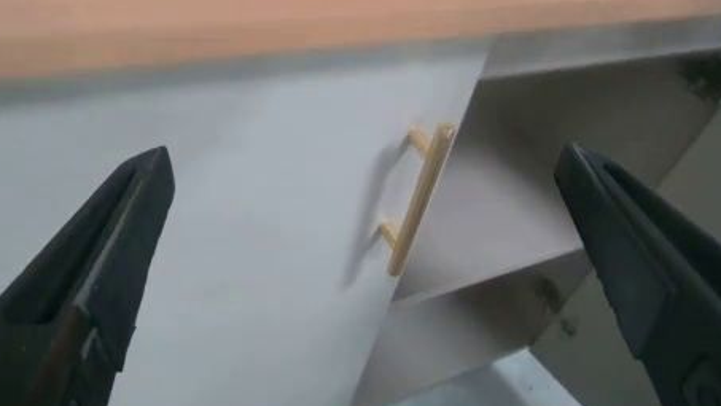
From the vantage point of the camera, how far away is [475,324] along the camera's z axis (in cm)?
90.3

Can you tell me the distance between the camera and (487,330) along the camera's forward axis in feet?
2.973

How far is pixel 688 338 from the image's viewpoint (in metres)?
0.083

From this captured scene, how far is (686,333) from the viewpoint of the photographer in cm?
8.3

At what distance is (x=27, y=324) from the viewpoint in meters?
0.072

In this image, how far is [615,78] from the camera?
67.4 cm
